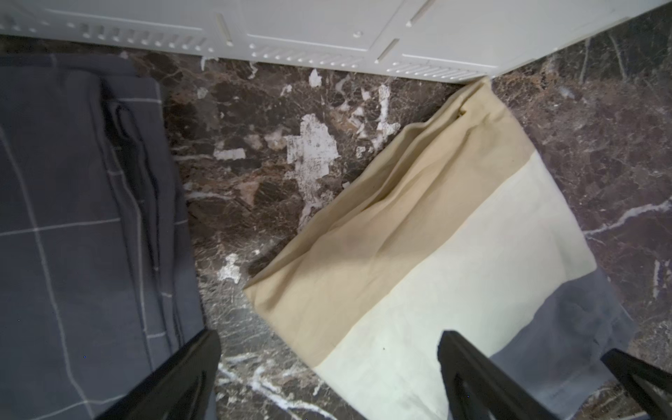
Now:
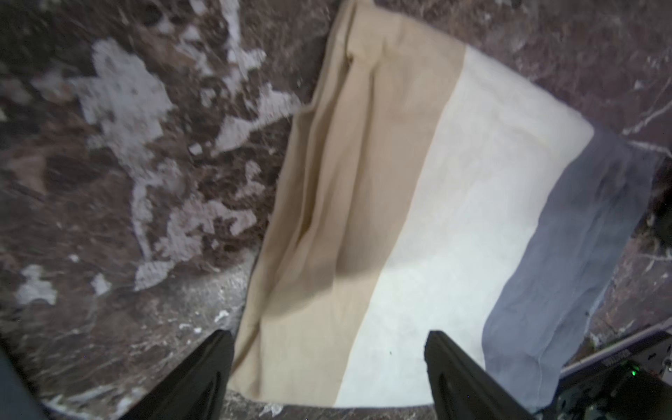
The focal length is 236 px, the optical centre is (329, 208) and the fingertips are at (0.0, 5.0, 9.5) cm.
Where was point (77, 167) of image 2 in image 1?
[274, 191]
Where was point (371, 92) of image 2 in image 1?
[464, 140]
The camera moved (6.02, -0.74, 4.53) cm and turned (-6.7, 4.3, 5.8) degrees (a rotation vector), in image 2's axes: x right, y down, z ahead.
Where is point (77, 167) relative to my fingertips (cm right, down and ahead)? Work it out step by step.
In image 1: (274, 191)
Lens distortion: small
Without the rotation = (274, 191) rotated by (6.7, -4.3, -5.8) degrees = (251, 169)
Parallax in x = 251 - 77 = 174 px
Pixels from centre = 251 - 329 = -78 px
Depth = (focal length * move right - pixels from centre * move ahead) / parallax = (236 * 6.02 - (-78) * 4.53) / 174 = (1420.72 - (-353.34)) / 174 = 1774.06 / 174 = 10.2 cm
Right of the camera = (x - centre x) * depth / focal length = (77 - 329) * 10.2 / 236 = -10.9 cm
Down from the camera = (y - centre y) * depth / focal length = (167 - 208) * 10.2 / 236 = -1.8 cm
From the fingertips = (right, down, depth) - fingertips = (-10.9, -1.8, 10.2) - (0.0, 5.0, 9.5) = (-10.9, -6.8, 0.7) cm
If I closed now, would that point be between the fingertips? no
